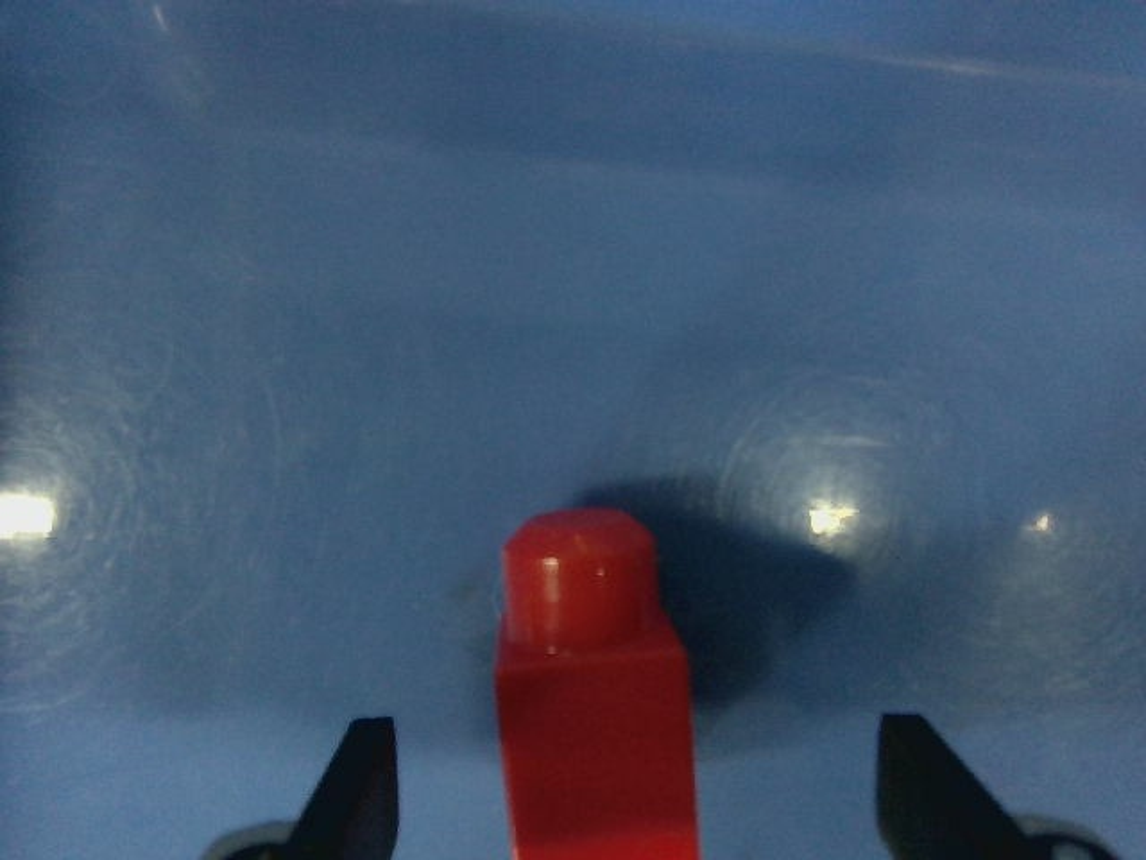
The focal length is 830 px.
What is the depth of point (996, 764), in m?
0.170
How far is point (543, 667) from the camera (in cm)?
13.0
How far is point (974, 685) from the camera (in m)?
0.168
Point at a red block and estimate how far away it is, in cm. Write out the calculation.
Pixel: (595, 721)
Endpoints: (496, 692), (686, 681)
Size in pixels = √((686 - 496)² + (692 - 681)²) = 190 px
Real size ≈ 3.0 cm
Depth = focal length × real size / size in pixels = 830 × 3.0 / 190 = 13.1 cm
